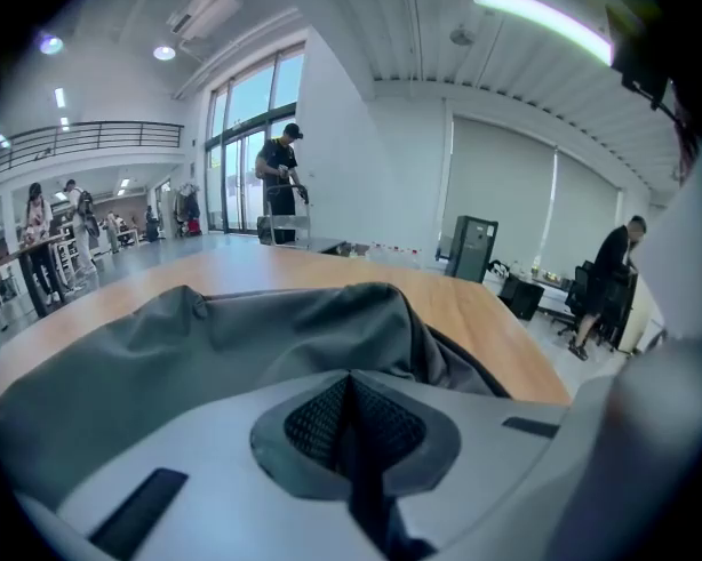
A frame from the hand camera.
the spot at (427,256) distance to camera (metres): 2.39
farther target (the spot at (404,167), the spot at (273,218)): spot at (404,167)
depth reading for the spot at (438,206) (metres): 2.14
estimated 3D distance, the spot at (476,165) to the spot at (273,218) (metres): 2.81
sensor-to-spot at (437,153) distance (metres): 1.91
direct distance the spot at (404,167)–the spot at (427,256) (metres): 1.31
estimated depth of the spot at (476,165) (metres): 1.88
